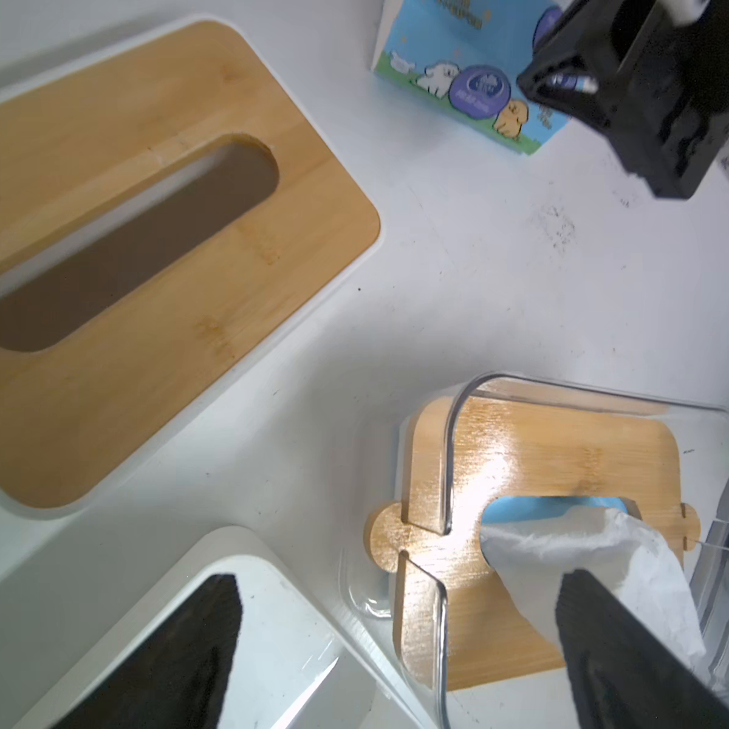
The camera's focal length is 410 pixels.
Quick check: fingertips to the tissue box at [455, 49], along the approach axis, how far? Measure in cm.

around 24.0cm

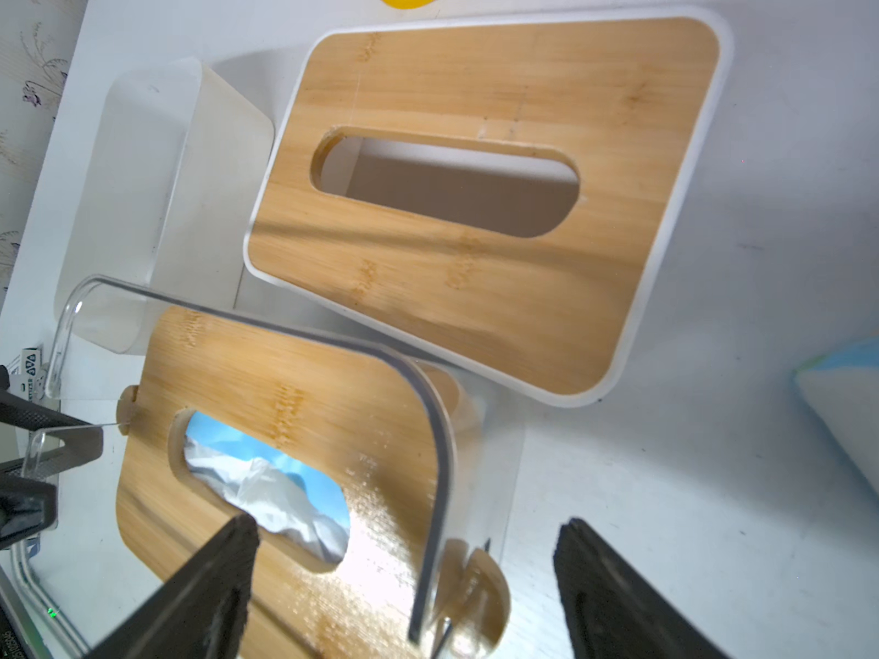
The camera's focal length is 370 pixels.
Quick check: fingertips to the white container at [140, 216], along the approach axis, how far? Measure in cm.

around 26.0cm

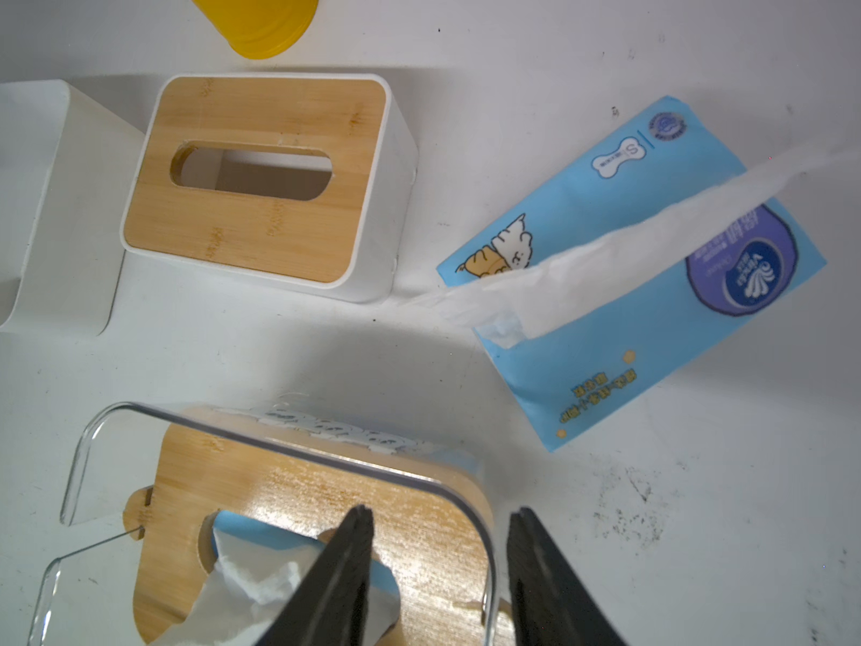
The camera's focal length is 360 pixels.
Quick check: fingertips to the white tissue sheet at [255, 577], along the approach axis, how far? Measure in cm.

around 2.5cm

